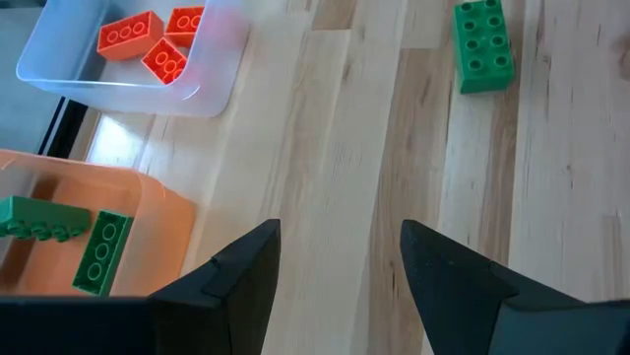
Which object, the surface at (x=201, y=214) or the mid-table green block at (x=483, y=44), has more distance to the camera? I think the surface at (x=201, y=214).
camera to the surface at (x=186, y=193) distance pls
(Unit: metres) Its depth is about 0.272 m.
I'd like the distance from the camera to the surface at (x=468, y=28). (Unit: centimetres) 22.4 cm, roughly.
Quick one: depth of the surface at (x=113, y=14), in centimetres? The camera is 33.9 cm from the surface at (x=113, y=14).
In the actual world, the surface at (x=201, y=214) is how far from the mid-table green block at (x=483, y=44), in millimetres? Approximately 246 mm.
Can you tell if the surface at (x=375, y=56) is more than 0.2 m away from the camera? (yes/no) yes
